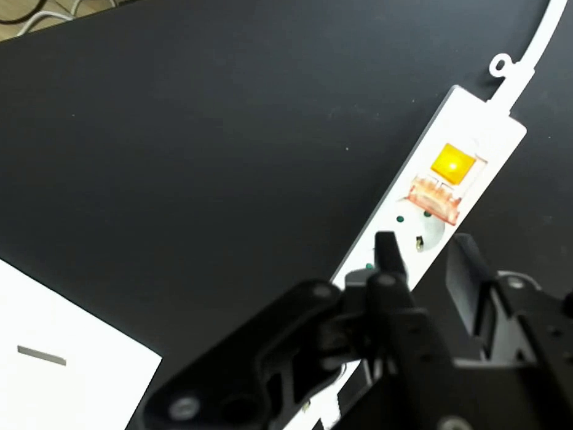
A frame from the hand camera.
Taking min over x of the image's centre point and the yellow switch at pixel (x=454, y=163), which would be picked, the centre or the object?
The centre.
If the long white power strip at pixel (x=471, y=138) were dragged vertically to the bottom of the photo, would the bottom-right quarter contain it?
Yes.
